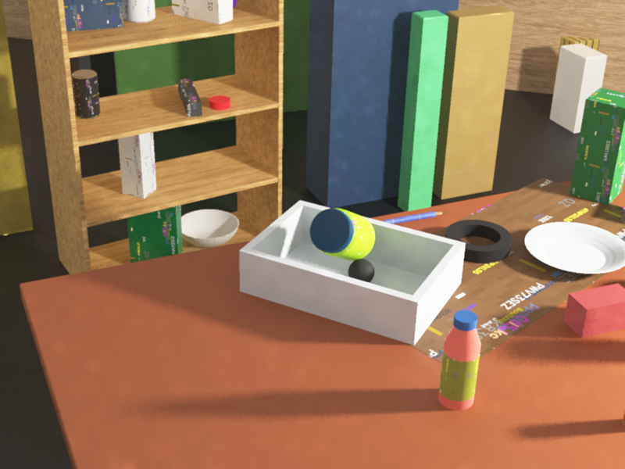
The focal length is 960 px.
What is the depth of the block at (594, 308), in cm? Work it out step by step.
True span ~ 6.8 cm
Endpoints: (591, 289), (600, 334)
Span in pixels = sqrt((600 - 591)**2 + (334 - 289)**2) = 46 px
Depth = focal length * true span / span in pixels = 960 * 6.8 / 46 = 141.9 cm
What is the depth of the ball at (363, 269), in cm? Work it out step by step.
True span ~ 4.2 cm
Endpoints: (349, 266), (374, 273)
Span in pixels = sqrt((374 - 349)**2 + (273 - 266)**2) = 26 px
Depth = focal length * true span / span in pixels = 960 * 4.2 / 26 = 155.1 cm
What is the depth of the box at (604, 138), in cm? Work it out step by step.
True span ~ 21.0 cm
Endpoints: (594, 201), (612, 91)
Span in pixels = sqrt((612 - 594)**2 + (201 - 91)**2) = 111 px
Depth = focal length * true span / span in pixels = 960 * 21.0 / 111 = 181.6 cm
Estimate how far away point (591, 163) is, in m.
1.812
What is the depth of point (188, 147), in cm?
366.7
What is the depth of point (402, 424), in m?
1.258
